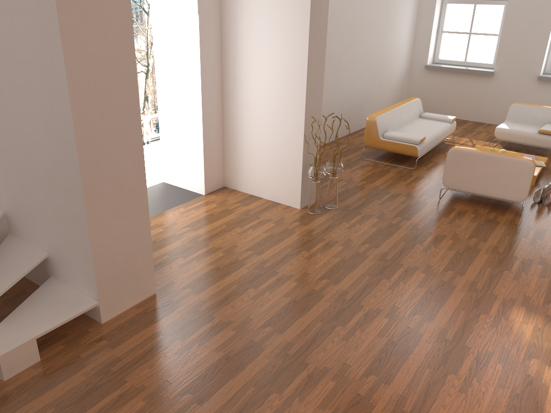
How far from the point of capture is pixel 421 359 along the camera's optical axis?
3144 mm

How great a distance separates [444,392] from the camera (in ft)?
9.46

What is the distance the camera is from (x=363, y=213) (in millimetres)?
5297

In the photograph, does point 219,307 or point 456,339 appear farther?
point 219,307

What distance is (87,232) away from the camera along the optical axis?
3113 mm

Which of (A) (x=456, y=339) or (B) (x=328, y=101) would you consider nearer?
(A) (x=456, y=339)

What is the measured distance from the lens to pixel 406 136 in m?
6.74

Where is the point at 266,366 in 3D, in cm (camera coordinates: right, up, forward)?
(-6, -102, 304)

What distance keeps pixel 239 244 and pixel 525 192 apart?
3172mm

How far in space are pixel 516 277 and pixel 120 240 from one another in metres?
3.29

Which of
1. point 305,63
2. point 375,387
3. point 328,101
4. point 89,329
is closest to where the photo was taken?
point 375,387

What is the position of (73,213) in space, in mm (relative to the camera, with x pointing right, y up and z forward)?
(-1332, -48, 3145)

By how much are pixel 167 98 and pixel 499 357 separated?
426cm

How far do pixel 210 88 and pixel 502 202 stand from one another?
3676 mm

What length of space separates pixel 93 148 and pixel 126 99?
1.28 ft

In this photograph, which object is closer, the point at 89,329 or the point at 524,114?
the point at 89,329

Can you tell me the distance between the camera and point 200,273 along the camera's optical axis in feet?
13.3

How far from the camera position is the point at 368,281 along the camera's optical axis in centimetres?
400

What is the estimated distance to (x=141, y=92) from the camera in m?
7.17

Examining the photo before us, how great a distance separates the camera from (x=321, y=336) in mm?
3328

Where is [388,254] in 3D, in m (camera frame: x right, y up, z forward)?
(1.05, -0.45, 4.44)

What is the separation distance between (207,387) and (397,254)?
90.5 inches

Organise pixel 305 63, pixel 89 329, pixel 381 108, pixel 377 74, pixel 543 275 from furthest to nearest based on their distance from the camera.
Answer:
pixel 381 108, pixel 377 74, pixel 305 63, pixel 543 275, pixel 89 329
